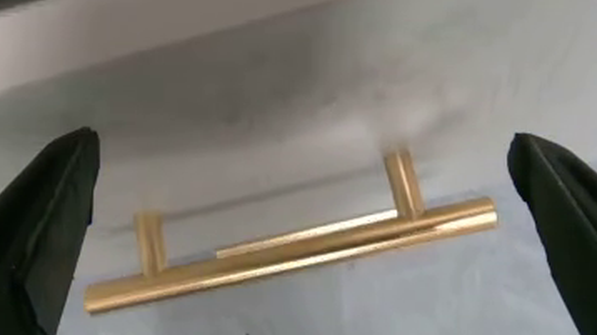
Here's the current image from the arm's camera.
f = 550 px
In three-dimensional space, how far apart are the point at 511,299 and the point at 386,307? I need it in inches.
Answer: 5.4 inches
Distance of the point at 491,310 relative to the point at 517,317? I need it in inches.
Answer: 1.1 inches
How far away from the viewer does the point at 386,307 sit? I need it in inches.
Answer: 24.9 inches
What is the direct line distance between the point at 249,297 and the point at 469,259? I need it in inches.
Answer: 10.2 inches
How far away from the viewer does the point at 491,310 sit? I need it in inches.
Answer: 24.3 inches
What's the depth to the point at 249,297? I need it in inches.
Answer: 25.7 inches
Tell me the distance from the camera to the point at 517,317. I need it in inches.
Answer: 24.2 inches
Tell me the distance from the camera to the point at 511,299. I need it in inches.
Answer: 24.3 inches
